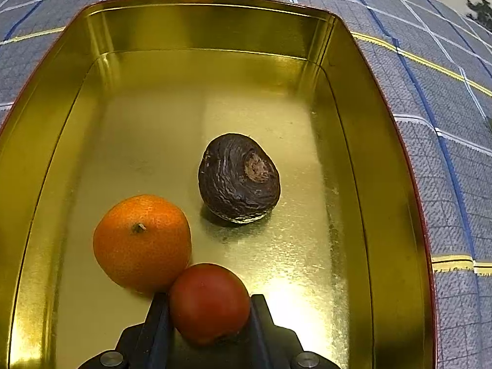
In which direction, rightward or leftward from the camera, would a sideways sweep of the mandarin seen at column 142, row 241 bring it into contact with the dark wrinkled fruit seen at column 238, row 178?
Rightward.
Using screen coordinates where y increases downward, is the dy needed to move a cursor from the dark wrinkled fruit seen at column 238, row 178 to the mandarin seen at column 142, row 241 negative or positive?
Positive.
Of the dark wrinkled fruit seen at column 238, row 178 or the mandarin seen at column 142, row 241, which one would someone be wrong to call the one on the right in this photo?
The mandarin.
